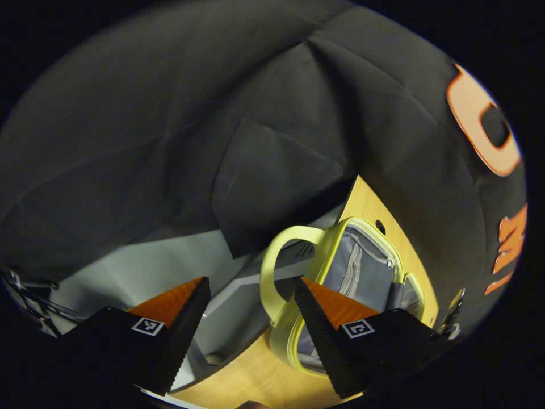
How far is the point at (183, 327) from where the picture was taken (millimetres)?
71 mm.

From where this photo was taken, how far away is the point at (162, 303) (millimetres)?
85 mm.

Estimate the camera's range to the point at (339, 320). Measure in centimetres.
7.9 cm.

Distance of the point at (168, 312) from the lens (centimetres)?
7.7 cm.

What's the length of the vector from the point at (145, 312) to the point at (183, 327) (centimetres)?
2.6 cm.

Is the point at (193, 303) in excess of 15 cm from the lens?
No.

